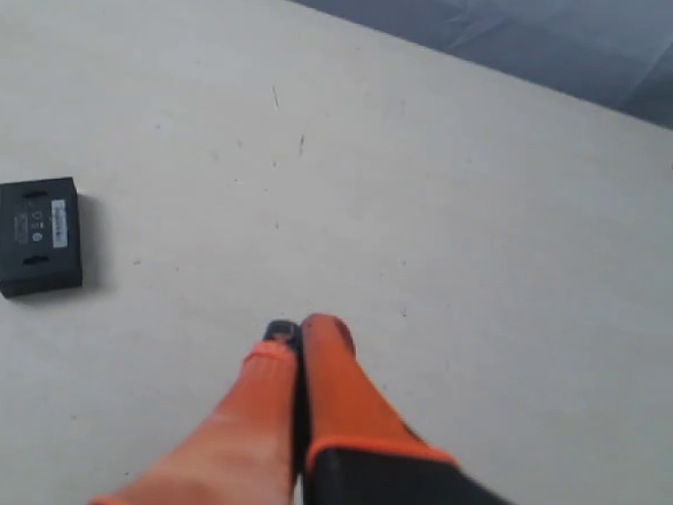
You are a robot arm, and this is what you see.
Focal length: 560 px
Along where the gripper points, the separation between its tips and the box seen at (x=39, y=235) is 27.7 centimeters.
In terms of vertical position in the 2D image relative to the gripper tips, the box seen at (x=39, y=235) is further up.
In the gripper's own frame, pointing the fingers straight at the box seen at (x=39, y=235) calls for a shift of 18.7 centimeters to the left and 8.8 centimeters down.
